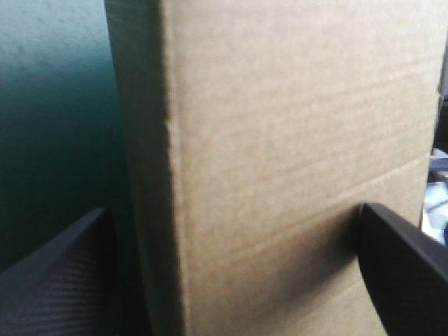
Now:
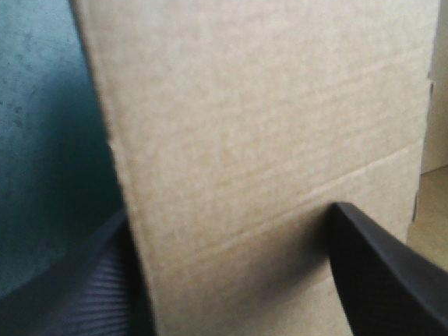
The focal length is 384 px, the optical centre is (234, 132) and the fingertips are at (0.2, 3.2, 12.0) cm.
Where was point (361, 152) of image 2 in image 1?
[382, 159]
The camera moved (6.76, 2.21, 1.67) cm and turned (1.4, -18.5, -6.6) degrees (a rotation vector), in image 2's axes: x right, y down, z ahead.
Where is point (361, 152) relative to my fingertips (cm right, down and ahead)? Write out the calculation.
Match in image 1: (382, 159)
Lens distortion: small
Without the rotation = (382, 159) rotated by (-1.4, 18.5, 6.6) degrees = (546, 204)
Disparity in x = 546 − 361 = 185 px
Pixels from centre = 546 − 234 = 312 px
Depth = (focal length × move right − pixels from centre × move ahead) / disparity = (384 × 6.76 − 312 × 1.67) / 185 = (2595.84 − 521.04) / 185 = 2074.8 / 185 = 11.2 cm
Right of the camera = (x − centre x) × depth / focal length = (361 − 234) × 11.2 / 384 = 3.7 cm
Down from the camera = (y − centre y) × depth / focal length = (152 − 132) × 11.2 / 384 = 0.6 cm
Offset = (right, down, depth) − fingertips = (3.7, 0.6, 11.2) − (0.2, 3.2, 12.0) = (3.5, -2.6, -0.8) cm
Would closing now pinch that exact spot? no
